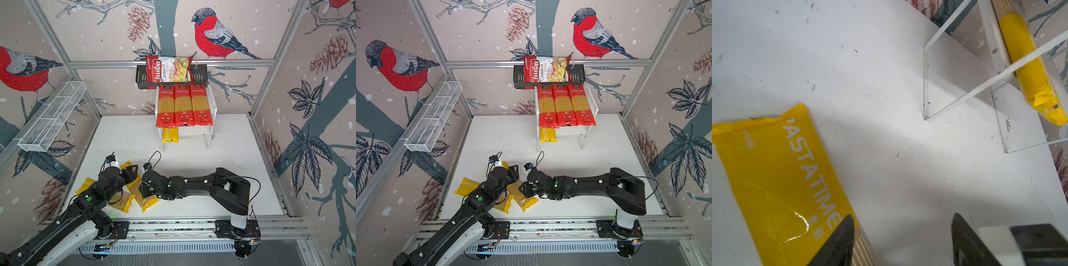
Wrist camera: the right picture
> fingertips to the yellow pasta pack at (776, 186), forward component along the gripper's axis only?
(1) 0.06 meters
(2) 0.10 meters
1
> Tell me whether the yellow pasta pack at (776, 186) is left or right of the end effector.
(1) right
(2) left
2
